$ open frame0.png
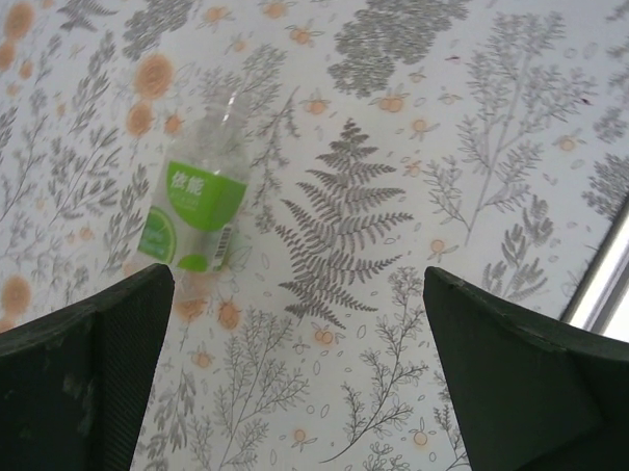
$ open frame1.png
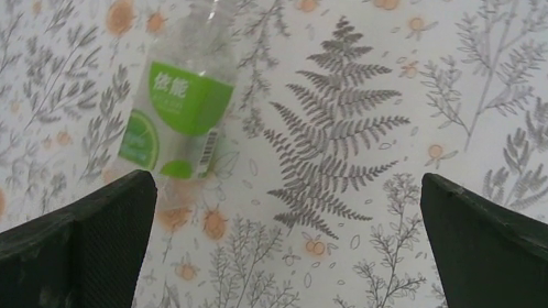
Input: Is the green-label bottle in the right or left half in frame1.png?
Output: left
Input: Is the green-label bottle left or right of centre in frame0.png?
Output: left
